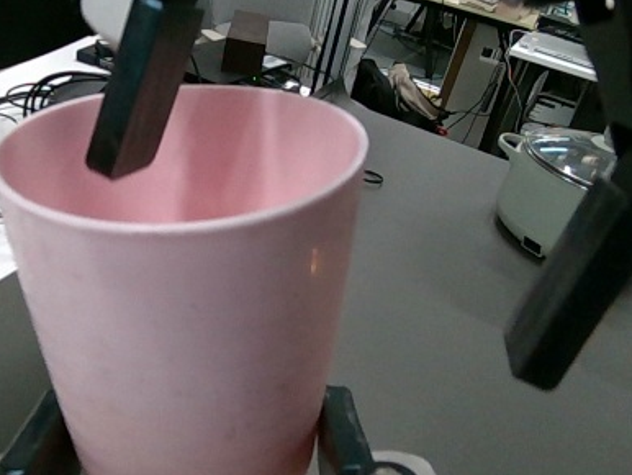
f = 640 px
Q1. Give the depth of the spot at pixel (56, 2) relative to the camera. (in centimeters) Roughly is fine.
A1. Looks like 85 cm.

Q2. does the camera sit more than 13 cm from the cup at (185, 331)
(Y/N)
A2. N

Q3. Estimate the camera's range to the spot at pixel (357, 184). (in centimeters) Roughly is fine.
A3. Around 11 cm.

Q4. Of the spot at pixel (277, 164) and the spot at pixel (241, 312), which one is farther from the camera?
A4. The spot at pixel (277, 164) lies farther out.

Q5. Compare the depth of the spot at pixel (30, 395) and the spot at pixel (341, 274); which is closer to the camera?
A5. Should be the spot at pixel (341, 274).

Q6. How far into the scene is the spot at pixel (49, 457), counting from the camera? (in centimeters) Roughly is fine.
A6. About 13 cm from the camera.

